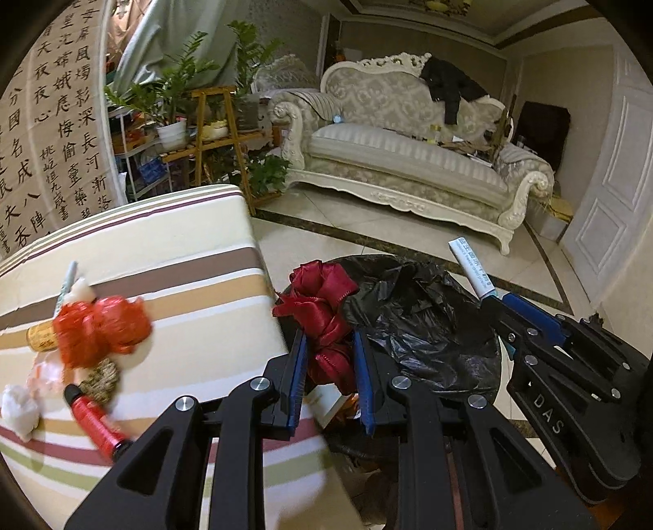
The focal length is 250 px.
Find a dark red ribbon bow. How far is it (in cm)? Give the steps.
Location: (323, 305)
Endpoints: (313, 381), (316, 260)
Apparent size = √((316 - 313)² + (381 - 260)²) = 121 px
Actual size ≈ 6.0 cm
Distance = focal length · actual size / apparent size = 250 · 6.0 / 121 = 12.4 cm
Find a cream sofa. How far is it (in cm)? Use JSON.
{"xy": [408, 159], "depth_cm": 126.5}
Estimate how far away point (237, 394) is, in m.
0.071
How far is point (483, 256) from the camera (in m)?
1.371
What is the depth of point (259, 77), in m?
2.161
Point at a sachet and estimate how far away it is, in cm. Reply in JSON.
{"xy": [471, 267], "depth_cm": 15.6}
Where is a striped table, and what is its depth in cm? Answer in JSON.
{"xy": [172, 252], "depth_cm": 21.5}
